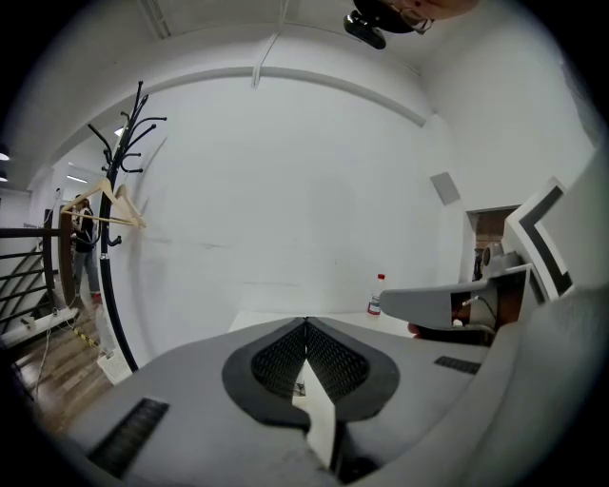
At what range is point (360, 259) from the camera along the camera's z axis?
70.0 cm

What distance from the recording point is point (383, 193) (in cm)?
71.9

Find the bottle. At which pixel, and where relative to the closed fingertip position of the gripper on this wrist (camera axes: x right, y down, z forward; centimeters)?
(375,296), offset (32.4, 19.7, 50.1)

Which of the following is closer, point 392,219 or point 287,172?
point 287,172

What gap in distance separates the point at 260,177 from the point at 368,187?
55.7cm

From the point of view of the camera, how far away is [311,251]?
0.665m

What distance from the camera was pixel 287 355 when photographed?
7.8cm

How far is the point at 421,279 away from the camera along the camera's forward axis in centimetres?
76.7

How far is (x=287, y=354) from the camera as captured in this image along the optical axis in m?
0.078

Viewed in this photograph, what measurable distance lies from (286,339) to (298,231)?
0.587 m

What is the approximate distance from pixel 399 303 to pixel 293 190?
63.0 cm

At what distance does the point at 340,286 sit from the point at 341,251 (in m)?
0.176

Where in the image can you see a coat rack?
(106, 244)

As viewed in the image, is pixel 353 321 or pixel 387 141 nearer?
pixel 353 321

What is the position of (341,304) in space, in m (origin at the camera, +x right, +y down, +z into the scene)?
(0.187, 0.317, 0.687)

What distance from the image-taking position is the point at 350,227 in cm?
69.0

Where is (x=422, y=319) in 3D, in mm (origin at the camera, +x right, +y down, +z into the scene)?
(97, 62, 89)

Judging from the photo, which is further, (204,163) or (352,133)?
(352,133)

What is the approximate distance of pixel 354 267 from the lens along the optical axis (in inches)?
27.40
